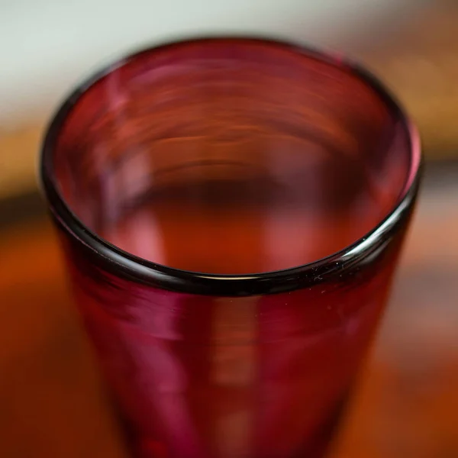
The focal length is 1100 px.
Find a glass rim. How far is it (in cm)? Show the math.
Pixel: (210, 279)
Endpoints: (51, 206), (417, 188)
Apparent size = √((417 - 51)² + (206 - 188)²) = 366 px
Physical size ≈ 7.9 cm
Depth = focal length · physical size / apparent size = 1100 · 7.9 / 366 = 23.7 cm
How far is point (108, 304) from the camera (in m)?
0.245
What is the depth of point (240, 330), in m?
0.240
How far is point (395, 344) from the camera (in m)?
0.330
